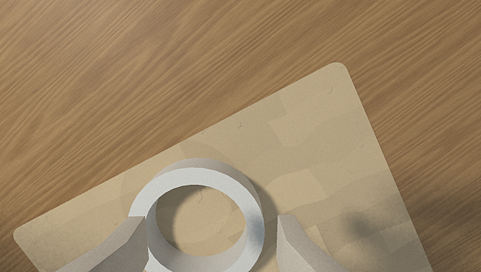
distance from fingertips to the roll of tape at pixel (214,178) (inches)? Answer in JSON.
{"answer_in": 2.8}
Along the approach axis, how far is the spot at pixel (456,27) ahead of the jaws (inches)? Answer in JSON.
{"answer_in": 3.8}
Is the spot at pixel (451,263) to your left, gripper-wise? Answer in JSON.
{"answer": false}
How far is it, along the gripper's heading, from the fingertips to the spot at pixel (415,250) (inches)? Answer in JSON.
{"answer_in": 3.6}
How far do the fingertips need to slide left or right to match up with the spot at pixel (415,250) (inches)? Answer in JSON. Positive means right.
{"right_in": 6.4}
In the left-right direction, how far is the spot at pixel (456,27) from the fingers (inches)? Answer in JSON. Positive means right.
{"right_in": 6.7}
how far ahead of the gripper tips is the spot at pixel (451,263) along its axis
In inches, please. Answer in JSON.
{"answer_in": 3.7}
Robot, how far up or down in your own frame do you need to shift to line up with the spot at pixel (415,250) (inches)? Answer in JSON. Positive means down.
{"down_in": 3.1}
